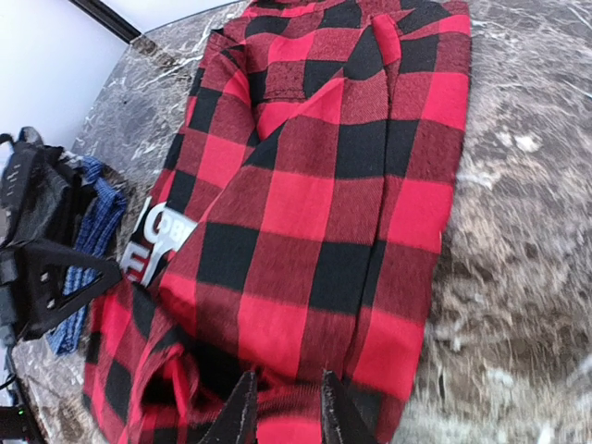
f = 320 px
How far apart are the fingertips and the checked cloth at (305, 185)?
roughly 12.2 centimeters
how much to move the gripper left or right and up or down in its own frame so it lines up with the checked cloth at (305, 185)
1.0 centimeters to the right, then 2.6 centimeters up
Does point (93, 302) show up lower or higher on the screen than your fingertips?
higher
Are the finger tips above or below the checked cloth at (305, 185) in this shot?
below
